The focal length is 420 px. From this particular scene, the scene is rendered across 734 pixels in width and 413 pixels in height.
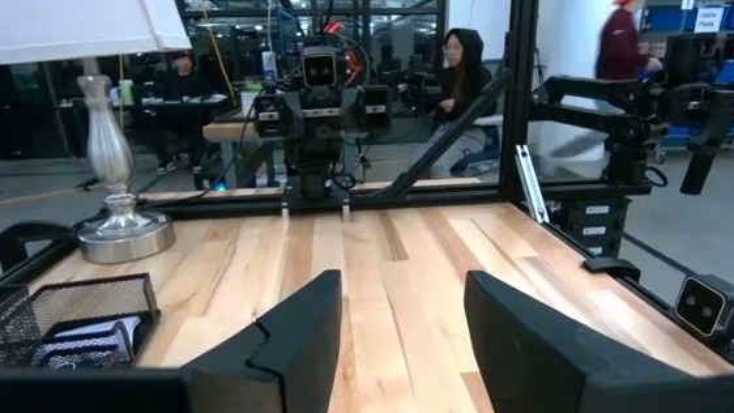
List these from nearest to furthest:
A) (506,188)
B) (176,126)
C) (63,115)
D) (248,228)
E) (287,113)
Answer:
(287,113) < (248,228) < (506,188) < (176,126) < (63,115)

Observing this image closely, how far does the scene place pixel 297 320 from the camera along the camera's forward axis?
0.075 meters

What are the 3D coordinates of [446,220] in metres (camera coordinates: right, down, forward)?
(0.133, 0.023, 0.713)

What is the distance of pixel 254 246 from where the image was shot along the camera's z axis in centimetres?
62.7

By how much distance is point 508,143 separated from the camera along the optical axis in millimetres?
766

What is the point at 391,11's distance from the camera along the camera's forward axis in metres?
3.675

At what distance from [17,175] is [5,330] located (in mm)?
5328

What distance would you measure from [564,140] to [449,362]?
2.453ft

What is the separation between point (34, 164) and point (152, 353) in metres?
5.726

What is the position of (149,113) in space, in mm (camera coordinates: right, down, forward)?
(-1737, -745, 3384)

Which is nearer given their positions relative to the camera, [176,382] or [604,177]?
[176,382]

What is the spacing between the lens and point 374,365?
365mm

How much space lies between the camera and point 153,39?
0.500m

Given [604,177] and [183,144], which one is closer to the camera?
[604,177]

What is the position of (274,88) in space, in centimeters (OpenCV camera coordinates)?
(-12.6, -16.2, 58.4)

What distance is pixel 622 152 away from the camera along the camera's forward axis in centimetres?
80.5

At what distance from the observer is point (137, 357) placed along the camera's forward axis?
38.4cm

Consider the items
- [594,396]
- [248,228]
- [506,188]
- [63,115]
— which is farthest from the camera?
[63,115]

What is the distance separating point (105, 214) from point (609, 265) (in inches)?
28.50

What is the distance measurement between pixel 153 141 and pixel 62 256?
323.5 cm

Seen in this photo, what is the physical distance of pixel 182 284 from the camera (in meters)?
0.516

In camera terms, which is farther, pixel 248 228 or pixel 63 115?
pixel 63 115

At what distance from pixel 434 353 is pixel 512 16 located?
1.910ft
